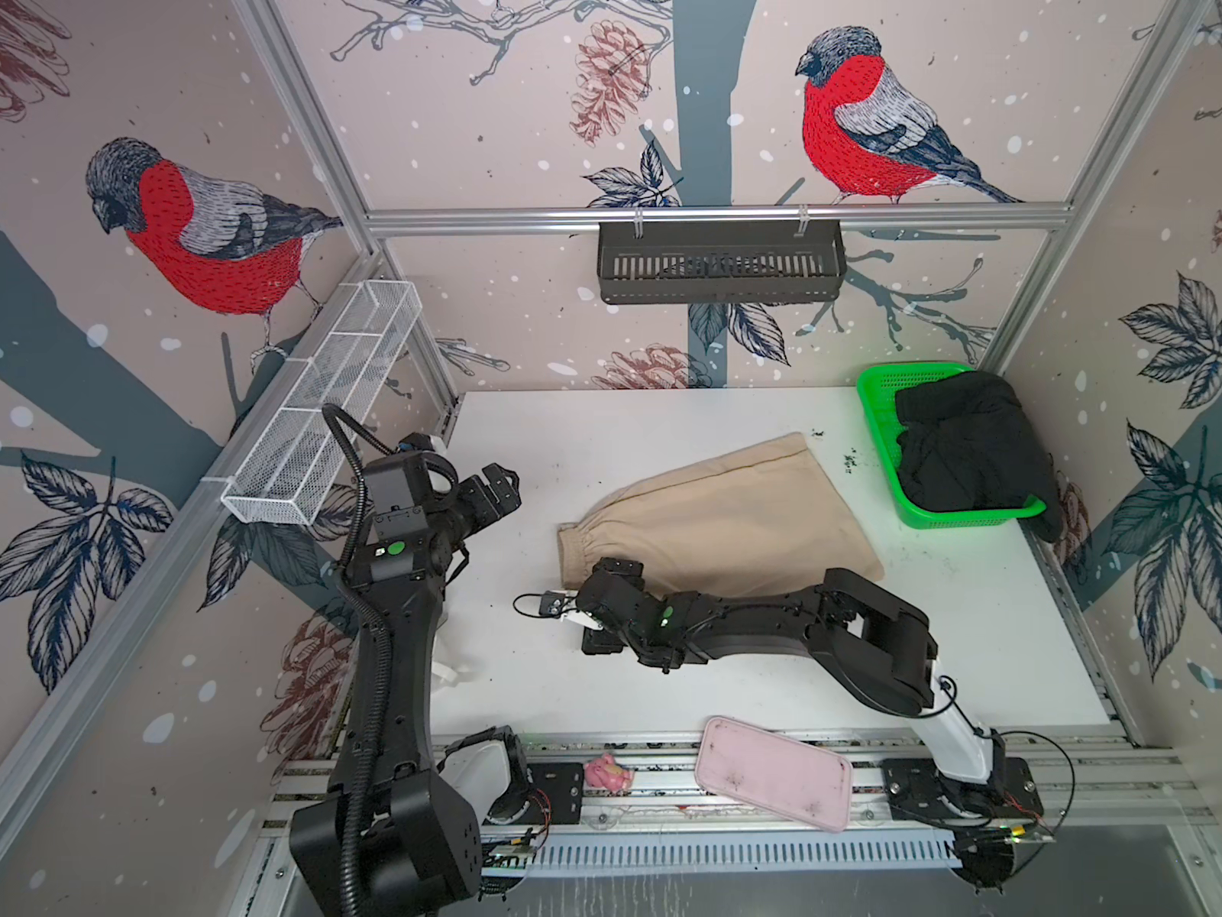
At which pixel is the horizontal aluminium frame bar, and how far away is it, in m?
(612, 219), 0.927 m
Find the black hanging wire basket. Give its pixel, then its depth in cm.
(663, 261), 95.3 cm
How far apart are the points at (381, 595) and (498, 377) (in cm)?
79.1
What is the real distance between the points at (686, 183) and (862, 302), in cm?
41.9
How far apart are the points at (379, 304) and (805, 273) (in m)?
0.723
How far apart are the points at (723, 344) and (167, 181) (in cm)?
87.2
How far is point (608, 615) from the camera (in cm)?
68.1
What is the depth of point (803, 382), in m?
1.252
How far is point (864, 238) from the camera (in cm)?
100.6
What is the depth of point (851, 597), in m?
0.535
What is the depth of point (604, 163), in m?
0.902
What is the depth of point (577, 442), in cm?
114.8
